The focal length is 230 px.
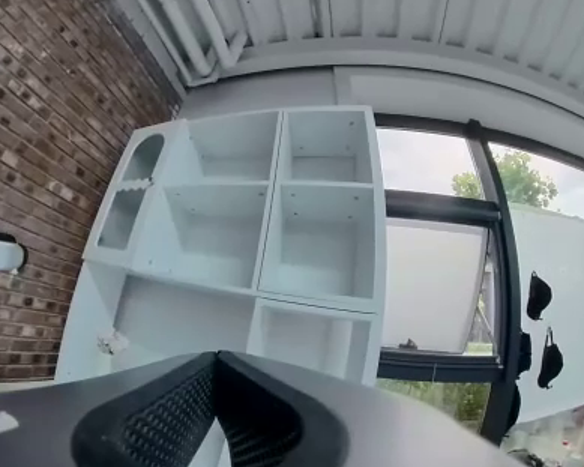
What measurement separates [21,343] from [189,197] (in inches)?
35.15

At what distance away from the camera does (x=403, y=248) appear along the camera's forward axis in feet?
4.288

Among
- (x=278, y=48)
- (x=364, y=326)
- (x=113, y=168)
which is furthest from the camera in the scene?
(x=278, y=48)

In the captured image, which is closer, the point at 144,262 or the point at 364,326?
the point at 364,326

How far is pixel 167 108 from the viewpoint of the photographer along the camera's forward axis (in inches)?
47.84

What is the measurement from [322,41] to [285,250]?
1.402 meters

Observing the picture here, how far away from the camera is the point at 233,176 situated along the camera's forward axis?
0.977 meters

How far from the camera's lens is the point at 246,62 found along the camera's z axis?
128.3cm

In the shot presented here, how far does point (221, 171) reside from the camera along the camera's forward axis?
3.247 ft

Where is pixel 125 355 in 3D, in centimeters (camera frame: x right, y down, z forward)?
(-72.1, 56.9, 75.4)

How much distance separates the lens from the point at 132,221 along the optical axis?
64.6 centimetres

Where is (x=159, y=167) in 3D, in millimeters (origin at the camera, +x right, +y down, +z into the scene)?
(-466, -251, 708)

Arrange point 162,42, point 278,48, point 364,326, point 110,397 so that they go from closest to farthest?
point 110,397 → point 364,326 → point 162,42 → point 278,48

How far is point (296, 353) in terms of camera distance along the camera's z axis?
0.766 meters

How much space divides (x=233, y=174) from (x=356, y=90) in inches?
41.07

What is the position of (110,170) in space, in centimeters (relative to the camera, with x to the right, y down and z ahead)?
(-84.4, -32.3, 82.9)

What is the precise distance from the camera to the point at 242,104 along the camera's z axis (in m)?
1.307

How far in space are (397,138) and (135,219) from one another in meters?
1.643

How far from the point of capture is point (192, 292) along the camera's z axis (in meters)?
0.857

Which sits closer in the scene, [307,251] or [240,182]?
[240,182]

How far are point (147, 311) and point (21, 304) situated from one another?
0.533 meters

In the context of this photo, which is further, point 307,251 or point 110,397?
point 307,251

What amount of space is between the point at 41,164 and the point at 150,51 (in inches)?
39.28
